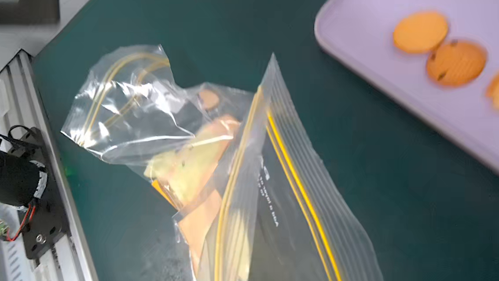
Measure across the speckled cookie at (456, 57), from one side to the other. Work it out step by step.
Physical size ≈ 4.3 cm
Opposite edges: (456, 39), (456, 86)
Apparent size = 86 − 39 = 47 px
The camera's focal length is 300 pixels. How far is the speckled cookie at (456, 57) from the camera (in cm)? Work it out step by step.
Distance from the camera = focal length × physical size / apparent size = 300 × 4.3 / 47 = 27.4 cm
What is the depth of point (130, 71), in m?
0.333
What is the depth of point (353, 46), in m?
0.309
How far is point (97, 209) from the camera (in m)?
0.387
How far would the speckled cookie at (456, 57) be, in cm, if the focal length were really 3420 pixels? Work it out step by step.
Distance from the camera = focal length × physical size / apparent size = 3420 × 4.3 / 47 = 312.9 cm
